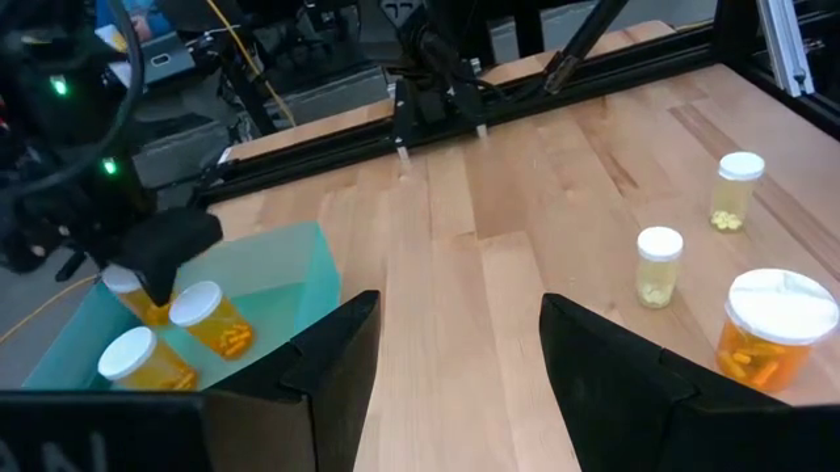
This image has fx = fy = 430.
Relative to my fingers, the small medicine bottle @ <660, 240> is on my right.
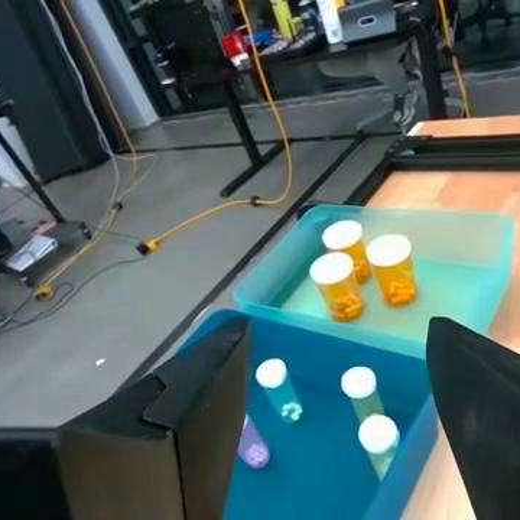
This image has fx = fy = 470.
Relative to my fingers, the teal bin @ <460, 239> is on my right.
